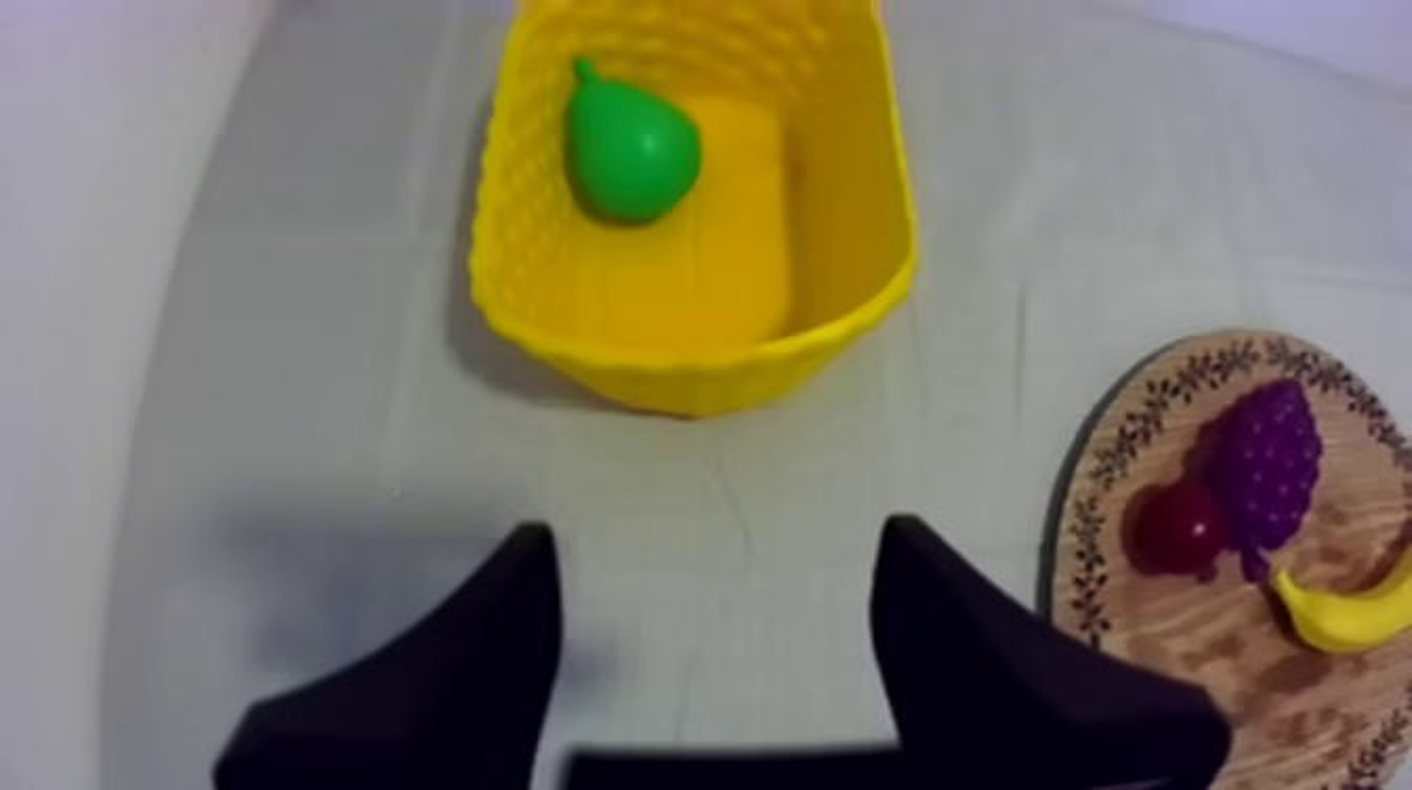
Of the pear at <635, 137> and the red fruit at <1179, 530>, the narrower object in reality is the red fruit.
Toward the yellow basket at <688, 307>, the banana must move in the image in this vertical direction: up.
In the photo, the yellow basket at <688, 307> appears, relative to the banana, more to the left.
With the camera unmoved, the horizontal direction the red fruit at <1179, 530> must move in to be centred is left.
The horizontal direction the banana must move in the image to reach the pear is left.
Along the image's vertical axis, the yellow basket at <688, 307> is displaced from the pear in this direction: down.
Looking at the image, the pear is positioned relative to the red fruit at <1179, 530> in this vertical direction: up.
